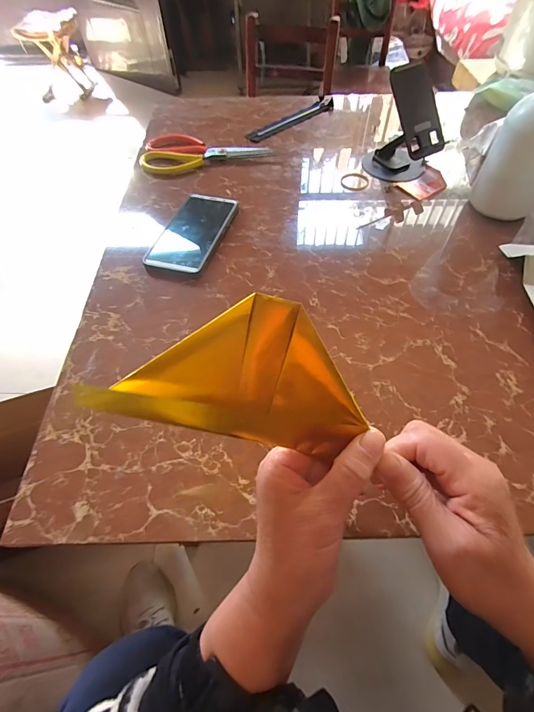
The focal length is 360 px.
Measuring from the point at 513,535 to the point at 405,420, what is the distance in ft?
0.454

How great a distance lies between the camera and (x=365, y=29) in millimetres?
1419

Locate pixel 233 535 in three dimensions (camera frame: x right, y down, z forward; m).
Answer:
(-0.026, 0.139, 0.278)

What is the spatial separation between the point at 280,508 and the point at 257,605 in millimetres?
56

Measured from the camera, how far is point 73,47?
6.847 feet

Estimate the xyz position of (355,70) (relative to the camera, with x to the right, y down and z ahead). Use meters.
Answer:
(0.386, -1.252, 1.575)

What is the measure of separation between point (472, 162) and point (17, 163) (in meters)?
2.015

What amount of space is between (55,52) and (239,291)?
2309 millimetres

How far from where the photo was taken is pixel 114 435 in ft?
1.066

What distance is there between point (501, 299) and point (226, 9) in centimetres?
233.0

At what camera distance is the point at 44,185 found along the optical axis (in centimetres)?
170.3

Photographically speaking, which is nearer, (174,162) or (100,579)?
(174,162)

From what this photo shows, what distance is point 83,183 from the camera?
1.738 m

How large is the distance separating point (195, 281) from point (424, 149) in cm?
36.9

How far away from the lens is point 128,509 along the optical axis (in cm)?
29.1

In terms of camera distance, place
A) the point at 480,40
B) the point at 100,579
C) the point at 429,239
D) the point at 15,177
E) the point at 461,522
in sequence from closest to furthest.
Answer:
the point at 461,522, the point at 429,239, the point at 100,579, the point at 480,40, the point at 15,177

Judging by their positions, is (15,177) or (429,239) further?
(15,177)

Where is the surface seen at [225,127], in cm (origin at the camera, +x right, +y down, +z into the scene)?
(-7.5, -41.1, 64.6)

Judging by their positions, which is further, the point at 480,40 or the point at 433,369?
the point at 480,40

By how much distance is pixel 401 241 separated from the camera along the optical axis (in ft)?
1.545

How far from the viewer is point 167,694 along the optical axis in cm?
20.8

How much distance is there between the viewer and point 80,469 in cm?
30.8

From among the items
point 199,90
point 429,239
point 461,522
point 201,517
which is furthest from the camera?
point 199,90
